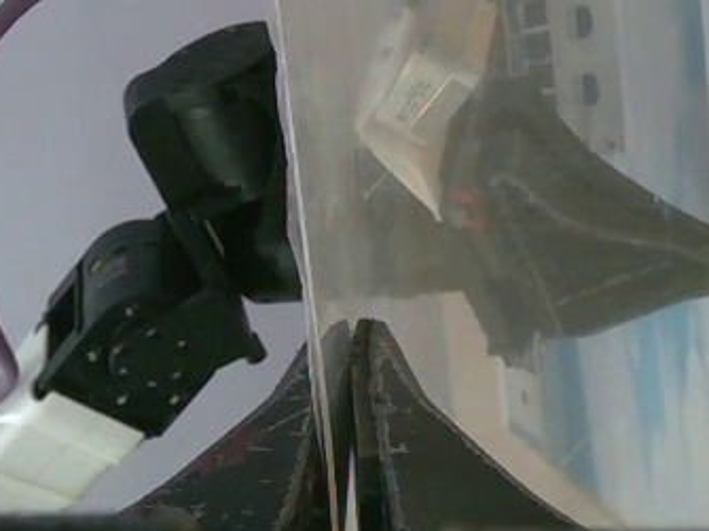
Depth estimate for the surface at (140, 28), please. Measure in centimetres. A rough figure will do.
Roughly 78 centimetres.
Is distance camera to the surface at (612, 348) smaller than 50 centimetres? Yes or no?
Yes.
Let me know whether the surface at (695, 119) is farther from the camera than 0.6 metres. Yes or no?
No.
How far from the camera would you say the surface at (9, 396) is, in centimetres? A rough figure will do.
Roughly 40 centimetres.
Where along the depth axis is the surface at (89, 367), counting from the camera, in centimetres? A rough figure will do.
Roughly 38 centimetres.
